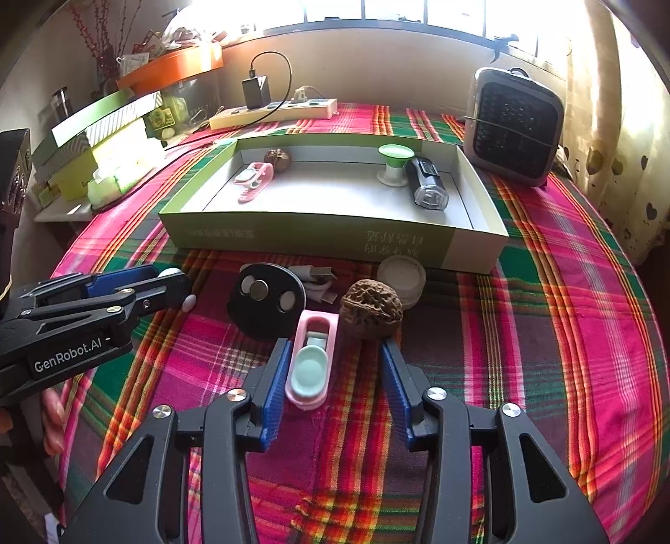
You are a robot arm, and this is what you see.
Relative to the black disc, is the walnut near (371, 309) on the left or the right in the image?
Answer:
right
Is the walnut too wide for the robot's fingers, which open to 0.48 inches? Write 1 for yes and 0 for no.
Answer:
1
